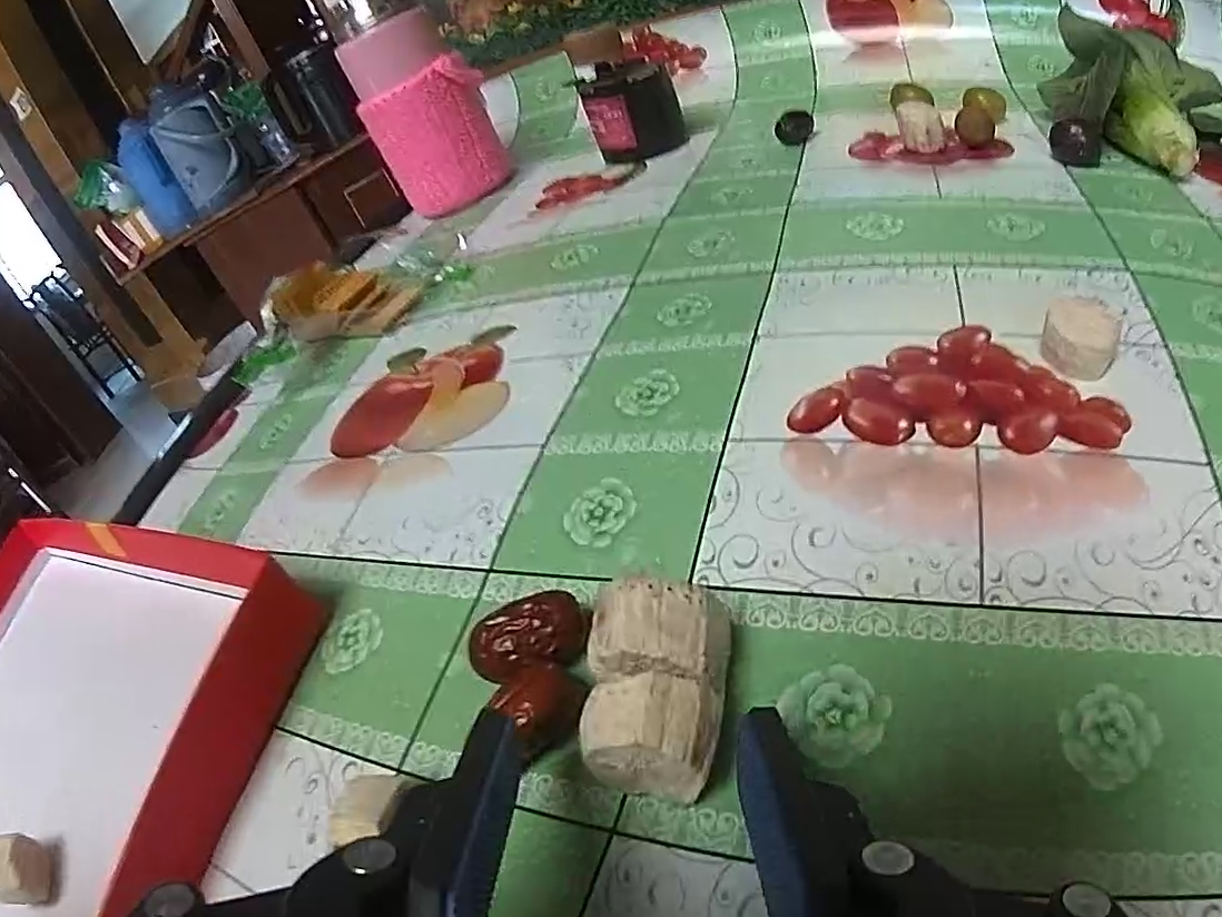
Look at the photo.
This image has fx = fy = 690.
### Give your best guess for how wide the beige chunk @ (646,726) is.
roughly 1.0 inches

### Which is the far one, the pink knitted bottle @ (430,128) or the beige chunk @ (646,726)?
the pink knitted bottle

